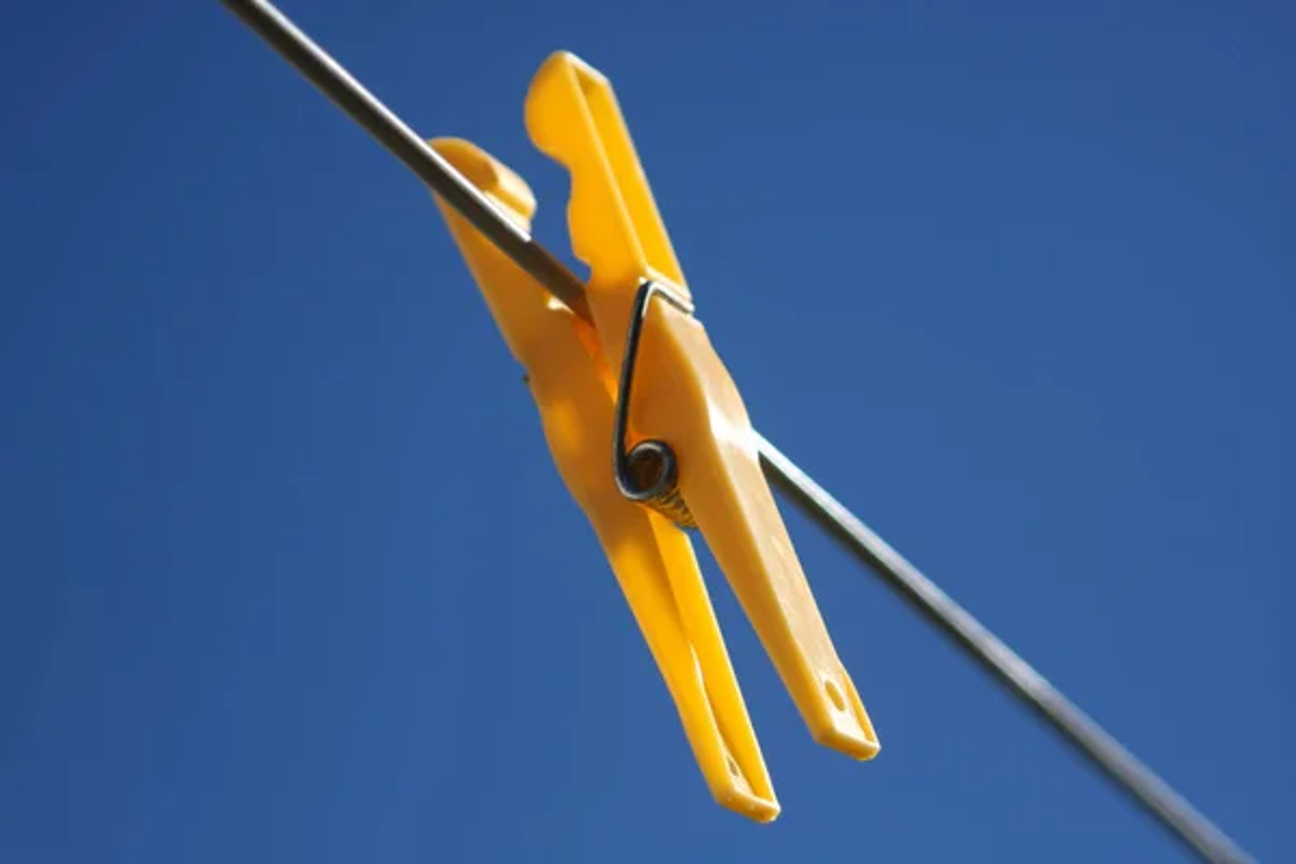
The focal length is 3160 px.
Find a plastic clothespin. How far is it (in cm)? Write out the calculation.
Pixel: (666, 435)
Opposite edges: (530, 91), (776, 811)
Size in the image = √((776 − 530)² + (811 − 91)²) = 761 px
Real size ≈ 7.4 cm
Distance = focal length × real size ÷ size in the image = 3160 × 7.4 ÷ 761 = 30.7 cm
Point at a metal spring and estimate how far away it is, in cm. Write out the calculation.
Pixel: (651, 454)
Opposite edges: (640, 286), (653, 508)
Size in the image = √((653 − 640)² + (508 − 286)²) = 222 px
Real size ≈ 2.1 cm
Distance = focal length × real size ÷ size in the image = 3160 × 2.1 ÷ 222 = 29.9 cm
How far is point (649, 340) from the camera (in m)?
0.303
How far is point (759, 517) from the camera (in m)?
0.298
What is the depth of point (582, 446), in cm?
31.0
